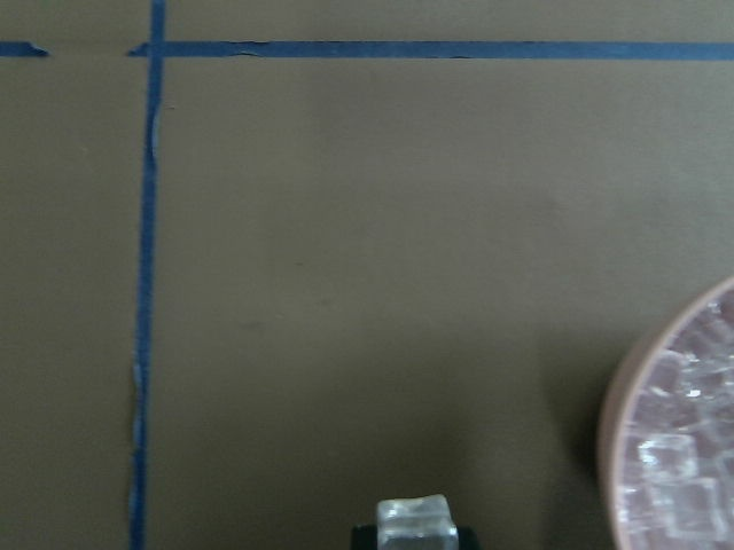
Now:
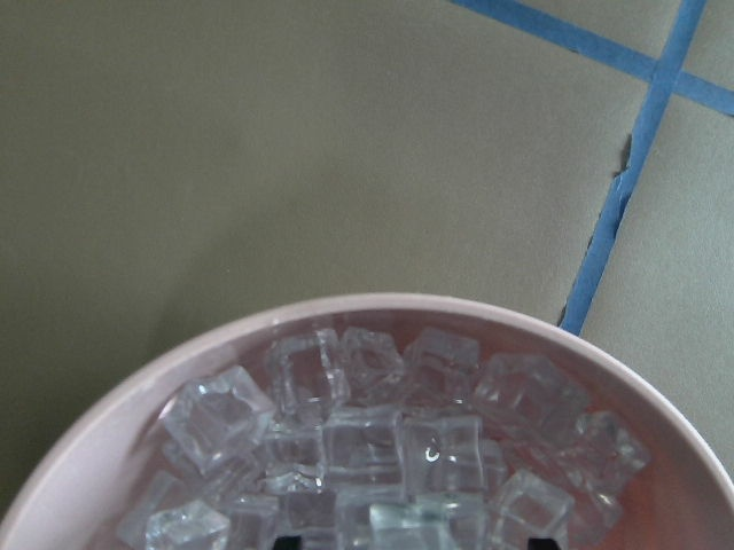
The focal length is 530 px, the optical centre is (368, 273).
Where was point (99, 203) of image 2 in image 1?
[474, 271]
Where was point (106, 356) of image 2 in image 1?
[510, 371]
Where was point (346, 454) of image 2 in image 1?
out of view
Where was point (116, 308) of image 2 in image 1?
[506, 337]
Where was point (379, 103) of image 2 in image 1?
[640, 143]
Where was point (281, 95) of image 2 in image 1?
[572, 161]
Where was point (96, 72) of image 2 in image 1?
[447, 188]
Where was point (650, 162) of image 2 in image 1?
out of view
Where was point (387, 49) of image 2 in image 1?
[634, 106]
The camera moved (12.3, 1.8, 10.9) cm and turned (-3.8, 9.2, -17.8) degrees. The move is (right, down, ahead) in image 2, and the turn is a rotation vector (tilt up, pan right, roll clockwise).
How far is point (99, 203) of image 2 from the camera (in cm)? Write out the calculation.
Match in image 1: (474, 271)
Lens distortion: small
Without the rotation = (474, 271) rotated by (3.8, -9.2, 17.8) degrees = (390, 256)
Parallax in x = 390 - 99 = 291 px
Pixels from centre = 390 - 368 = 22 px
Depth = (focal length × move right - pixels from centre × move ahead) / parallax = (530 × 12.3 - 22 × 10.9) / 291 = (6519 - 239.8) / 291 = 6279.2 / 291 = 21.6 cm
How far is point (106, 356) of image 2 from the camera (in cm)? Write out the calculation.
Match in image 1: (510, 371)
Lens distortion: small
Without the rotation = (510, 371) rotated by (3.8, -9.2, 17.8) degrees = (392, 358)
Parallax in x = 392 - 106 = 286 px
Pixels from centre = 392 - 368 = 24 px
Depth = (focal length × move right - pixels from centre × move ahead) / parallax = (530 × 12.3 - 24 × 10.9) / 286 = (6519 - 261.6) / 286 = 6257.4 / 286 = 21.9 cm
